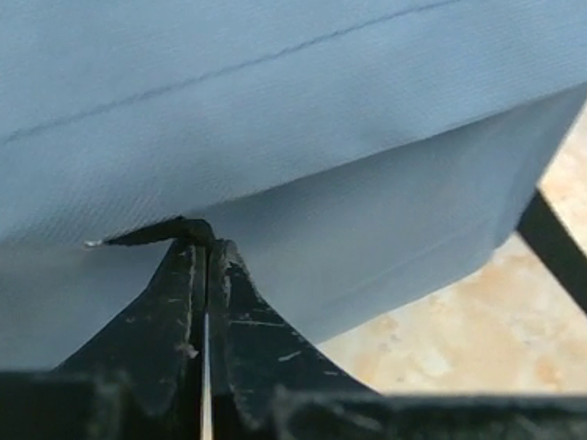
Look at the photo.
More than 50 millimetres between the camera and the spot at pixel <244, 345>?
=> yes
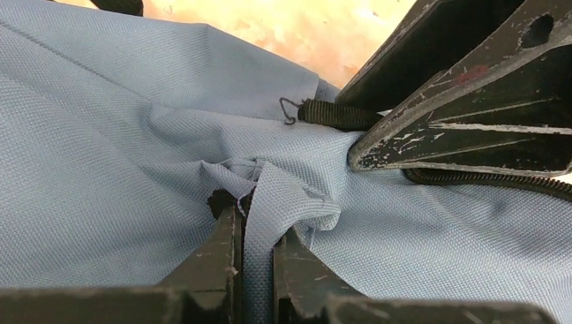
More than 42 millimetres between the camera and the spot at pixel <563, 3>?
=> yes
